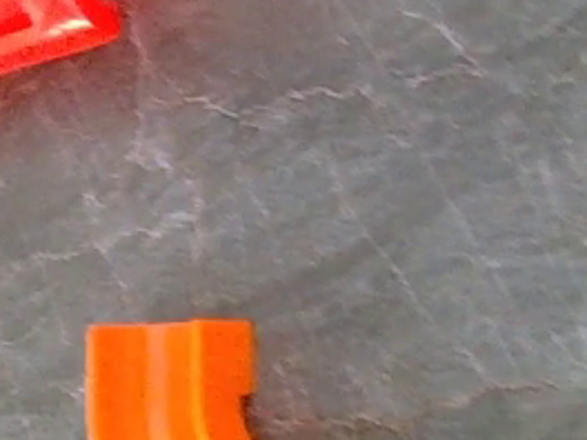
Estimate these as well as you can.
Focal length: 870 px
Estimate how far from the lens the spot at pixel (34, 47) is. 7.7 inches
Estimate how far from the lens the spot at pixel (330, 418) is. 7.0 inches
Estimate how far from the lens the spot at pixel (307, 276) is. 7.3 inches
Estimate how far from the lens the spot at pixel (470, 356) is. 6.5 inches
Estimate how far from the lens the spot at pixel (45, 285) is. 9.0 inches
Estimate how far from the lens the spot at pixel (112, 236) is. 8.6 inches
